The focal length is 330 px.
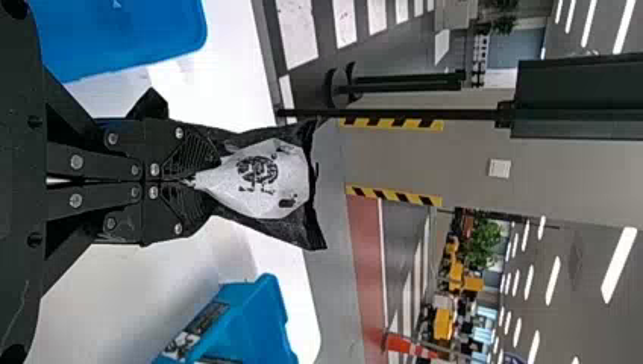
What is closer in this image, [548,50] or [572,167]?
[572,167]

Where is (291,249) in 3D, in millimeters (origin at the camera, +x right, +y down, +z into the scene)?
(-60, 138, 658)

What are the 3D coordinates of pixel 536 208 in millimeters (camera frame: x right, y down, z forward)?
(1455, 189, 2212)

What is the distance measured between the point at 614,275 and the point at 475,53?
9643mm

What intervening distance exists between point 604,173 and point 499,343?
316.52 inches

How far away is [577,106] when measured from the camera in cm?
125.2

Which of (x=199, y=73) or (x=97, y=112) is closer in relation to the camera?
(x=97, y=112)

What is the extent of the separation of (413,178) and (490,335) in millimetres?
8001

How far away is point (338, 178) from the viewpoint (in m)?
2.721

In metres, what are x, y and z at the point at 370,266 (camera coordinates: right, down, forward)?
(0.578, 1.012, 3.884)

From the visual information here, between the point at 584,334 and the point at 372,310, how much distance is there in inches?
120.11

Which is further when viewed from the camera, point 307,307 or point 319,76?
point 319,76

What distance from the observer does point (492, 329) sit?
336.20 inches

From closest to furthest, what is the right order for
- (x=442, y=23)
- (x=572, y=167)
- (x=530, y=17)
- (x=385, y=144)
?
(x=572, y=167)
(x=385, y=144)
(x=442, y=23)
(x=530, y=17)

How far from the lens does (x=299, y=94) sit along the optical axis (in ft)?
6.760

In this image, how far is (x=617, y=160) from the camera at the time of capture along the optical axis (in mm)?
1883

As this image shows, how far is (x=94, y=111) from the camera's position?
31.1 centimetres

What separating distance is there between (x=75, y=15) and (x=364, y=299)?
154.22 inches

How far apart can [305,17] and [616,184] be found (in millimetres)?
2128

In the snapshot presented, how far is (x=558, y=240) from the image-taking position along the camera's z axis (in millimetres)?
6315

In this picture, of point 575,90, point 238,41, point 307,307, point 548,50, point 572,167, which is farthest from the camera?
point 548,50

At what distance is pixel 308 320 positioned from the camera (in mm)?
749

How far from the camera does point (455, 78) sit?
7.128 ft
